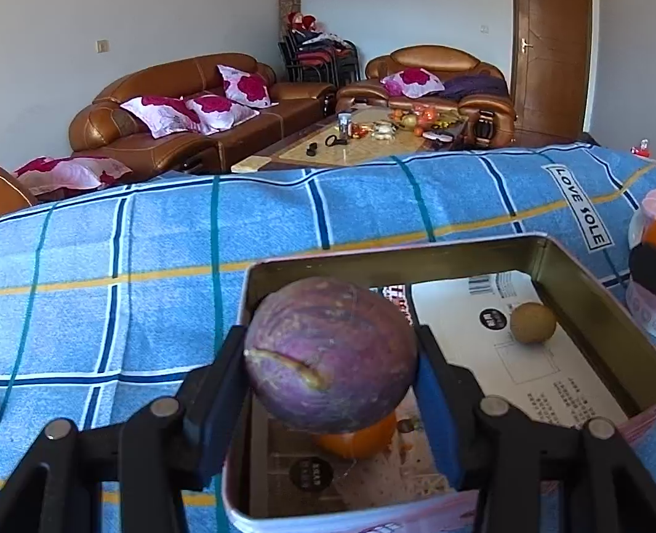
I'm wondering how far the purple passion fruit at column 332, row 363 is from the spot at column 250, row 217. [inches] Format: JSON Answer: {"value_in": 7.9}
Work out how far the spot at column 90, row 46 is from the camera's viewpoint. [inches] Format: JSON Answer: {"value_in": 72.3}
